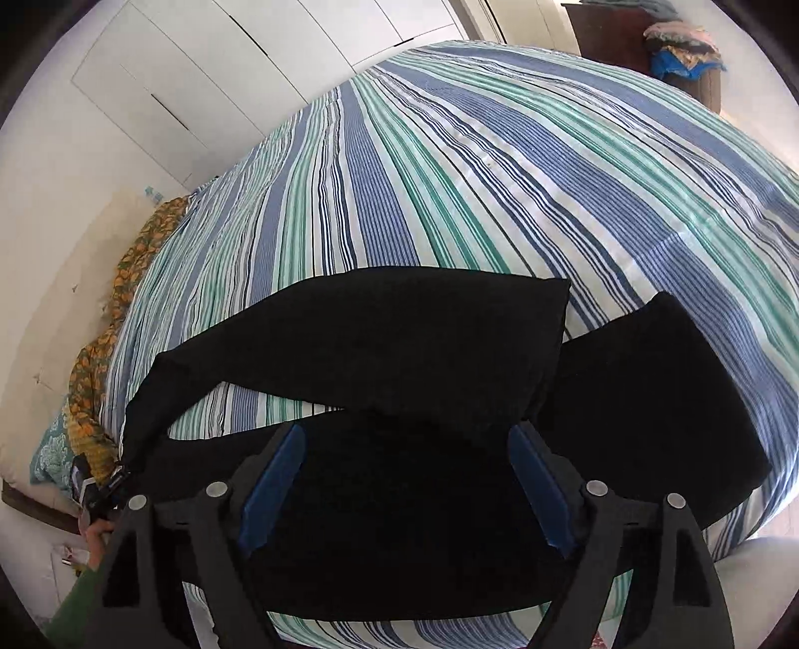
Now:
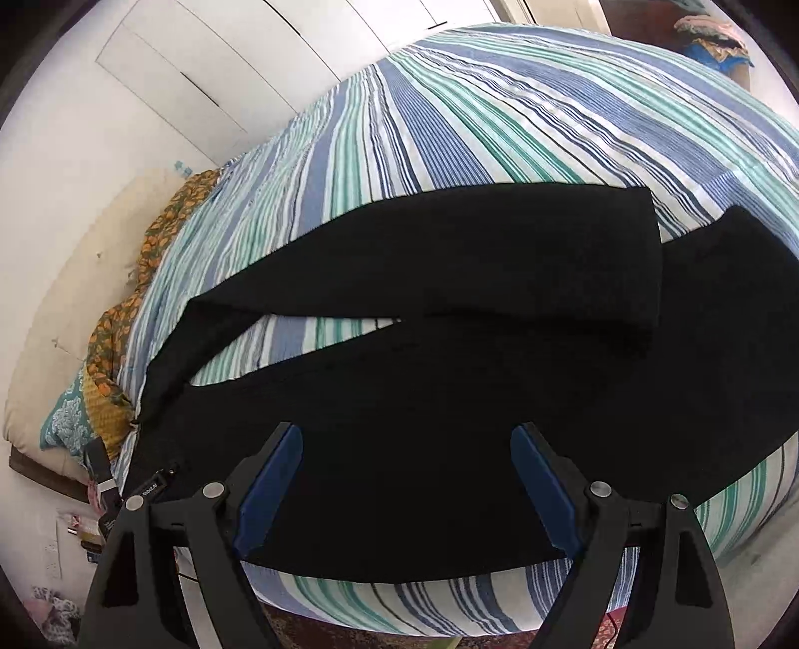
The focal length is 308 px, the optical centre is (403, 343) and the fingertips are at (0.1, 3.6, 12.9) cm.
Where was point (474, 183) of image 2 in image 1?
[401, 262]
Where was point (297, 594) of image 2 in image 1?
[281, 626]
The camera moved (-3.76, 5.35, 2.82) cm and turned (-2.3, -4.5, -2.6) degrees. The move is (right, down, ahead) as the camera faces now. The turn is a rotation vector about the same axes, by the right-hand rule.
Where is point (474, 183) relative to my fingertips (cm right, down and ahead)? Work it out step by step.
In image 1: (401, 262)
Lens distortion: too large to triangulate
Estimated depth ≈ 22.5 cm
Right of the camera ≈ 5.9 cm
Down from the camera ≈ -13.3 cm
From the fingertips = (right, down, depth) − fingertips = (5.9, -13.3, 22.5) − (0.1, 3.6, 12.9) = (5.8, -16.9, 9.6) cm
Would closing now pinch that exact spot? no
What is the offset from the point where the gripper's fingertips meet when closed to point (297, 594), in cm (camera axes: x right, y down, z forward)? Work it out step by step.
In image 1: (281, 626)
Lens distortion: too large to triangulate
Estimated depth ≈ 12.8 cm
Right of the camera ≈ -6.2 cm
Down from the camera ≈ 14.8 cm
From the fingertips = (right, down, depth) − fingertips = (-6.2, 14.8, 12.8) − (0.1, 3.6, 12.9) = (-6.3, 11.2, -0.1) cm
Would closing now pinch that exact spot? no
